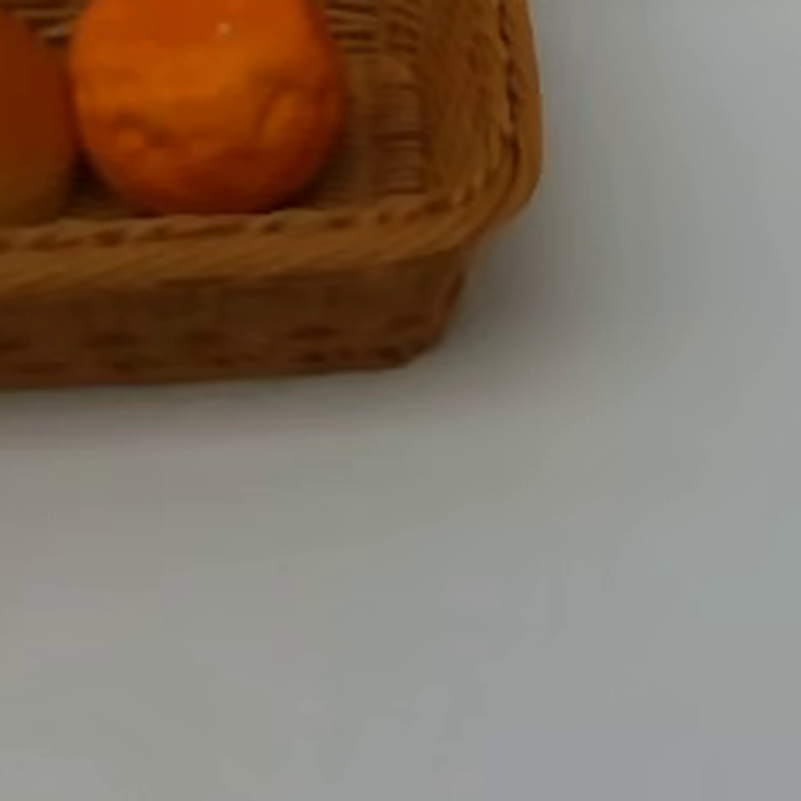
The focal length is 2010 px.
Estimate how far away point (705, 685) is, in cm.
46.2
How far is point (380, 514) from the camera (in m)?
0.499
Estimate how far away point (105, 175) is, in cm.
53.4
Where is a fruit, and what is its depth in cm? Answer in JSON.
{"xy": [206, 62], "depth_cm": 51.6}
